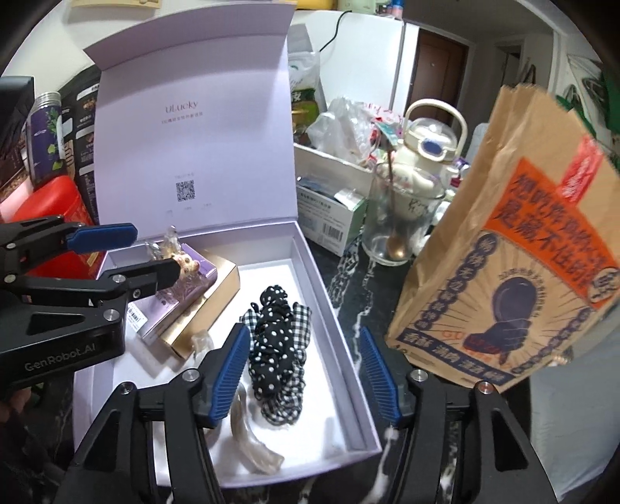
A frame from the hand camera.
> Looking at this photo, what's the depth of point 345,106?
28.3 centimetres
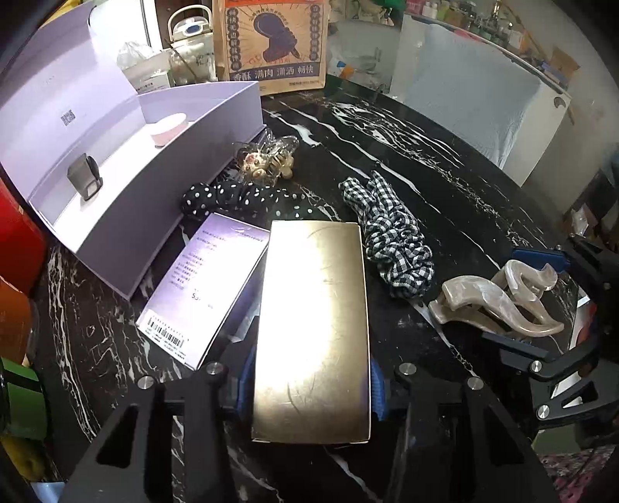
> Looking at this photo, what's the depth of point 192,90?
20.6 centimetres
